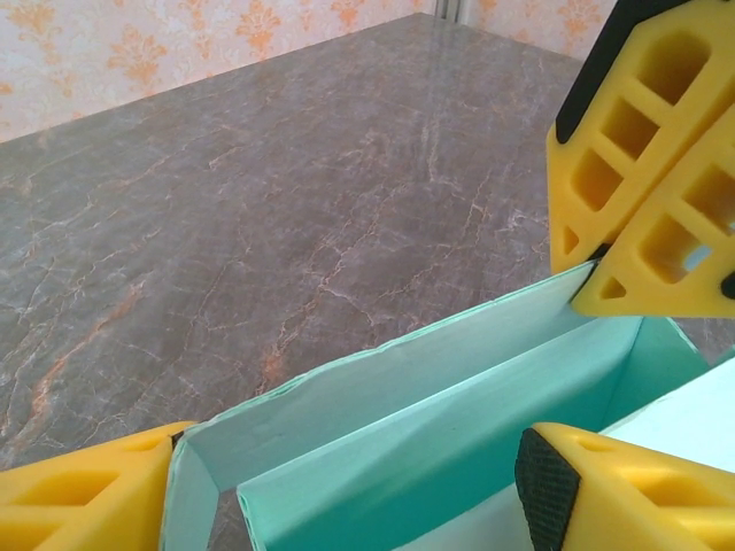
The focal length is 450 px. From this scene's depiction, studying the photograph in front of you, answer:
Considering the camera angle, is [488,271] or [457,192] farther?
[457,192]

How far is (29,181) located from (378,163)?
27.6cm

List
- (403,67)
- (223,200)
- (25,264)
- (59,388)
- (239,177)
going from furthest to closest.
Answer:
(403,67) > (239,177) > (223,200) > (25,264) > (59,388)

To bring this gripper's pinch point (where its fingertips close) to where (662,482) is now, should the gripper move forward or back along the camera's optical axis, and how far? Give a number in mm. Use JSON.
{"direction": "back", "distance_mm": 24}

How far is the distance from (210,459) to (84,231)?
0.287 meters

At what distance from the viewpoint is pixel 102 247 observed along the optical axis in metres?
0.298

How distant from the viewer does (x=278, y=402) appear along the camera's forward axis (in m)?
0.078

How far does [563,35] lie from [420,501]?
68.9cm

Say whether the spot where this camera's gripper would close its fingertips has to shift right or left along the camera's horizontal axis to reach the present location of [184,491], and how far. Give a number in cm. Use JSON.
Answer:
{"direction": "left", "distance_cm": 3.2}

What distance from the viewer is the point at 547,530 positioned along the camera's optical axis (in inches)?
3.19

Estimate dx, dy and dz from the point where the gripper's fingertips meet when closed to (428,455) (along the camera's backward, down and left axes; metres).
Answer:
(-0.028, 0.013, -0.017)

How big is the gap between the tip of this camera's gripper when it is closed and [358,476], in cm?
2.3

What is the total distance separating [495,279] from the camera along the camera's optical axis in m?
0.289

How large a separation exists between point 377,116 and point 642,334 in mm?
352

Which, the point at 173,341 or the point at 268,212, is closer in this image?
the point at 173,341

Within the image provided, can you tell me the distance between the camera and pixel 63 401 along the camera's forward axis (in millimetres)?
221

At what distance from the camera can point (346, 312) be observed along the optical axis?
0.266m

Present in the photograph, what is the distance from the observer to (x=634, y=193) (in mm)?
87

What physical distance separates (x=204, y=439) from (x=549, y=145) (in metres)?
0.095

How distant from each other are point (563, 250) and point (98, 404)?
22.1cm

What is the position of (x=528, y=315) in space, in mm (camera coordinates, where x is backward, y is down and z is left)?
(-101, 9, -37)

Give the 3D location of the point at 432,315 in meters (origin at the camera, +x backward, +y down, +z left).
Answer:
(-0.267, 0.023, -0.042)

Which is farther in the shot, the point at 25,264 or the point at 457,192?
the point at 457,192

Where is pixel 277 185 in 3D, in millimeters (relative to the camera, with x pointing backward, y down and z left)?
(-354, -71, 66)

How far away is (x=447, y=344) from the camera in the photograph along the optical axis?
92mm

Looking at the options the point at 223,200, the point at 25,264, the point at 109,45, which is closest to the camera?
the point at 25,264

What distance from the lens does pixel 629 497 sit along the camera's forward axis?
0.062m
